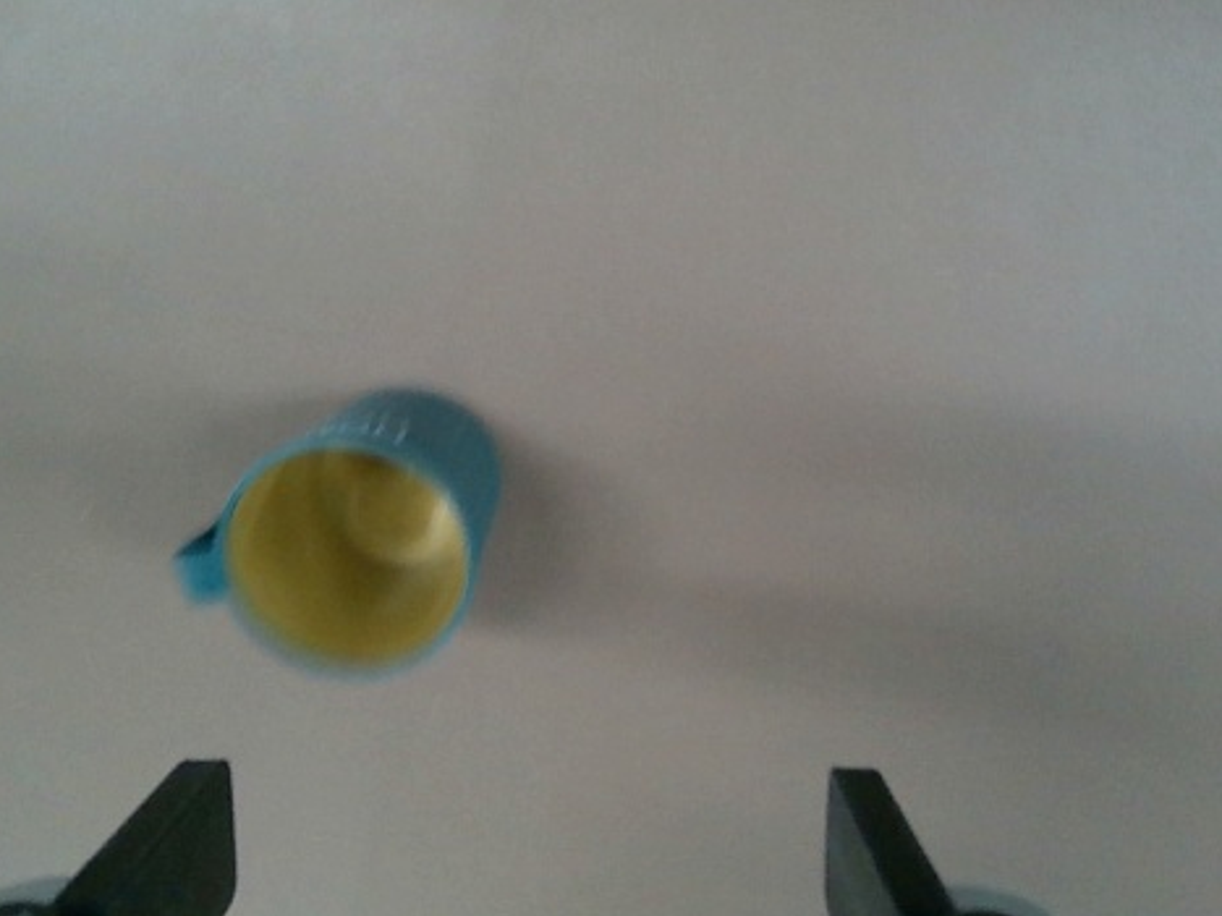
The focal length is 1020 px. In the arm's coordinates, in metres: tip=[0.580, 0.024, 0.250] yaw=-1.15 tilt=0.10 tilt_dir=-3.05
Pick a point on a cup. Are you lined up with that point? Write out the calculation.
Cup: at (359, 540)
Going straight down, the gripper lands at: (592, 437)
Error right in the picture ≈ -0.097 m
Error up in the picture ≈ -0.043 m
Picture right, in the arm's axes = (cos(yaw), sin(yaw)) = (cos(-1.15), sin(-1.15)) = (0.408, -0.913)
Picture up, in the arm's axes = (-sin(yaw), cos(yaw)) = (0.913, 0.408)
Move = error right · picture right + error up · picture up = -0.097 · (0.408, -0.913) + (-0.043) · (0.913, 0.408) = (-0.079, 0.071) m
Goal = tip + move = (0.580, 0.024) + (-0.079, 0.071) = (0.501, 0.095) m
Distance to move = √((-0.079)² + 0.071²) = 0.106 m
Lined up (within 0.02 m)? 0.106 ≥ 0.02, so no
